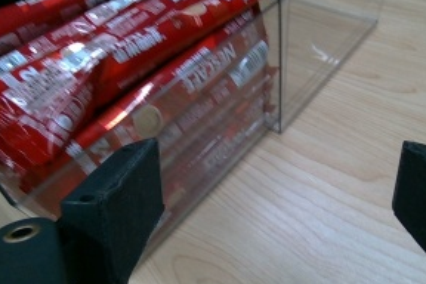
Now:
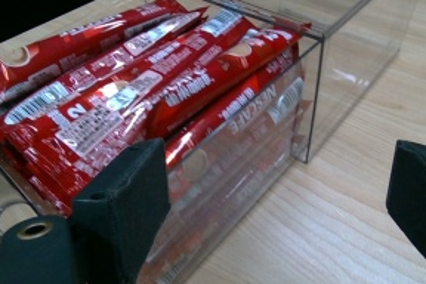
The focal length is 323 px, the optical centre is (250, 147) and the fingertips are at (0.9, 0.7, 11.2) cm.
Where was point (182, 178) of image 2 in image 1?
[134, 134]
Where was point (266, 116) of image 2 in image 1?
[228, 78]
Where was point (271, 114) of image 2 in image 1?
[232, 77]
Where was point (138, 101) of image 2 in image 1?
[89, 60]
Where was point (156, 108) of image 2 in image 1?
[103, 63]
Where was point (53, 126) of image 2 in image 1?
[4, 88]
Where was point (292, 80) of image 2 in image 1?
[254, 43]
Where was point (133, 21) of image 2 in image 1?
out of view
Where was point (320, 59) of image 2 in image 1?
[279, 20]
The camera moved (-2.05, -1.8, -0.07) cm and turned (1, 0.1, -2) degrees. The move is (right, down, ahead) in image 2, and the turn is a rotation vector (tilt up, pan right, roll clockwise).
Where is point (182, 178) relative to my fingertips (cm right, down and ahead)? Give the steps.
Same point in image 1: (134, 134)
Lens distortion: small
With the camera's turn undone = (134, 134) rotated by (-1, -0.1, 2) degrees = (134, 136)
Disparity in x = 134 - 182 = -48 px
Pixels from centre = 134 - 250 = -116 px
Depth = (focal length * move right - pixels from centre * move ahead) / disparity = (323 * (-2.05) - (-116) * (-0.07)) / (-48) = (-662.15 - 8.12) / (-48) = -670.27 / (-48) = 14.0 cm
Right of the camera = (x - centre x) * depth / focal length = (182 - 250) * 14.0 / 323 = -2.9 cm
Down from the camera = (y - centre y) * depth / focal length = (178 - 147) * 14.0 / 323 = 1.3 cm
From the fingertips = (right, down, depth) - fingertips = (-2.9, 1.3, 14.0) - (0.9, 0.7, 11.2) = (-3.8, 0.6, 2.8) cm
Is that point where the fingertips would close? no
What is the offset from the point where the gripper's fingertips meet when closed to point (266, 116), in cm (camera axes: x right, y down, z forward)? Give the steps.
Same point in image 1: (228, 78)
Lens distortion: small
With the camera's turn undone = (228, 78) rotated by (-1, -0.1, 2) degrees = (230, 83)
Disparity in x = 230 - 266 = -36 px
Pixels from centre = 230 - 250 = -20 px
Depth = (focal length * move right - pixels from centre * move ahead) / disparity = (323 * (-2.05) - (-20) * (-0.07)) / (-36) = (-662.15 - 1.4) / (-36) = -663.55 / (-36) = 18.4 cm
Right of the camera = (x - centre x) * depth / focal length = (266 - 250) * 18.4 / 323 = 0.9 cm
Down from the camera = (y - centre y) * depth / focal length = (116 - 147) * 18.4 / 323 = -1.8 cm
From the fingertips = (right, down, depth) - fingertips = (0.9, -1.8, 18.4) - (0.9, 0.7, 11.2) = (0.0, -2.5, 7.2) cm
Is that point where the fingertips would close? no
